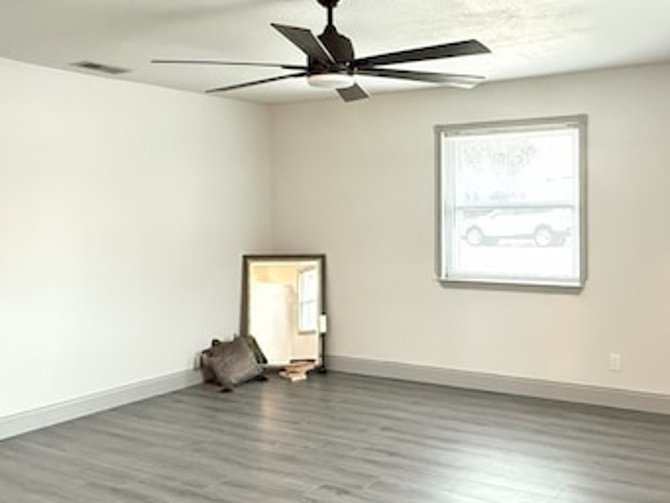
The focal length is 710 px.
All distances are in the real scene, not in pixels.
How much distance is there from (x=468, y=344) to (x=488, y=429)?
4.01 ft

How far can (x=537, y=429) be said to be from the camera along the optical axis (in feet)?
15.7

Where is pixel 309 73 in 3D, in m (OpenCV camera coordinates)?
(-0.12, -0.86, 3.41)

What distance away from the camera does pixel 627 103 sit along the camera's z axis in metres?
5.15

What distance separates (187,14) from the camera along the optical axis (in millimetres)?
3769

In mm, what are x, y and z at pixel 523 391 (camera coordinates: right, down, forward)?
(1518, 1121, 5676)

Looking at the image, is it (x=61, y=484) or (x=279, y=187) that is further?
(x=279, y=187)

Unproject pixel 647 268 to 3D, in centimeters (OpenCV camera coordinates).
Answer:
(231, 12, 513)

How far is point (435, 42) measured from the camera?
14.4 ft

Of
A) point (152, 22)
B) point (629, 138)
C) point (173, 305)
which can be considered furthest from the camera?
point (173, 305)

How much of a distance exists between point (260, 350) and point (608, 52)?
13.0ft

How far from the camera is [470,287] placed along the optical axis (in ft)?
19.6

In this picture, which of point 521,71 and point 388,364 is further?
point 388,364

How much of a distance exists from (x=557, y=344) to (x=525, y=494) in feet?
6.72

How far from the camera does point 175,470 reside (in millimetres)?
4231

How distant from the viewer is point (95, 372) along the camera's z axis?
5.58 metres

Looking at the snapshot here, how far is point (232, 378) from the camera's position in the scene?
242 inches

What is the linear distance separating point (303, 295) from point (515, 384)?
2.13 metres

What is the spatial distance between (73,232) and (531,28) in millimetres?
3554

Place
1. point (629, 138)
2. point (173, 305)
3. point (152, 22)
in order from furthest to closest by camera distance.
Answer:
point (173, 305) → point (629, 138) → point (152, 22)

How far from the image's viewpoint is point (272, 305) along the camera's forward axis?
676 cm

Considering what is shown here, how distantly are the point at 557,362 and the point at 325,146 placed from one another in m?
2.89
